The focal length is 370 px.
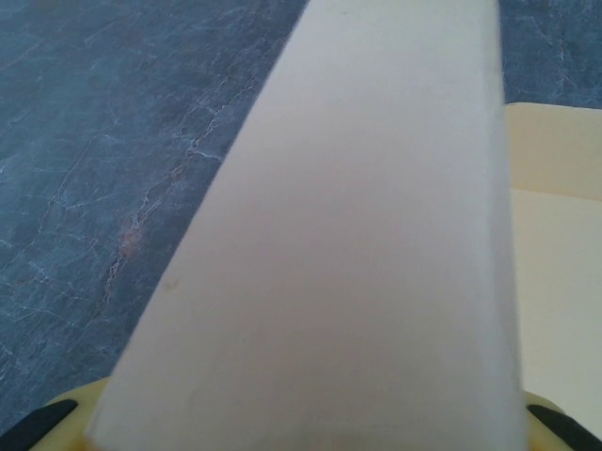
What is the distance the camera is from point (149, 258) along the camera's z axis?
168 mm

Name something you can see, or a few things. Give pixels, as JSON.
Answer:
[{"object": "pale box wall", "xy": [376, 236]}]

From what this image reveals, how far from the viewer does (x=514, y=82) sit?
0.717ft

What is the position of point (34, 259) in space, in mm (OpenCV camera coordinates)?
(-124, 16, 173)

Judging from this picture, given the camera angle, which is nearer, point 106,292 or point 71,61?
point 106,292

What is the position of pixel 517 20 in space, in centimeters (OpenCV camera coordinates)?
(15.5, -14.5, 25.7)

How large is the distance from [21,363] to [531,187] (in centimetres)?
23.2

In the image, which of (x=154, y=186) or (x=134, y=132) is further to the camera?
(x=134, y=132)

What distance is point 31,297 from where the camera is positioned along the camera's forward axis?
16.1 centimetres

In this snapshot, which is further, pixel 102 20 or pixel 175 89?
pixel 102 20

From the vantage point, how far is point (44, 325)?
15.3 cm

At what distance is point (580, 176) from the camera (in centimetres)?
16.8

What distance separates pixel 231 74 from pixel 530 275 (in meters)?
0.208

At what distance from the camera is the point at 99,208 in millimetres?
188

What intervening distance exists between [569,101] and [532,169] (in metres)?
0.071

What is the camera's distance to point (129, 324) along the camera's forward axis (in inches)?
5.90

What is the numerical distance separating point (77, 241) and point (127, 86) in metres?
0.124

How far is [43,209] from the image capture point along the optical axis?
0.190m
